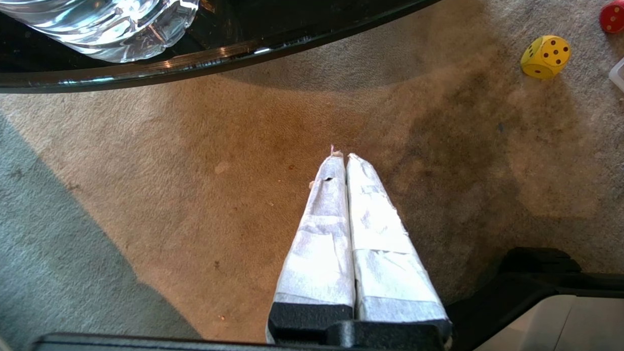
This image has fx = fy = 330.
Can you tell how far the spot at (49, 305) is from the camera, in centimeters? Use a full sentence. The depth of the spot at (49, 305) is 60.5 cm.
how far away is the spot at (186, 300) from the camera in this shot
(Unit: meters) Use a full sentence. The camera is separated from the spot at (186, 300) by 0.597 m.
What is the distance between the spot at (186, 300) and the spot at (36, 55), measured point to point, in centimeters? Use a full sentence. The direct distance between the spot at (186, 300) and the spot at (36, 55) works out to 54.9 cm.
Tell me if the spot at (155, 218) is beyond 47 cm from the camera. Yes
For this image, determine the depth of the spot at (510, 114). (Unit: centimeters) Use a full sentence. Along the camera's viewing axis, the spot at (510, 114) is 58.3 cm out.
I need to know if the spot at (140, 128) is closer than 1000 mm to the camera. Yes
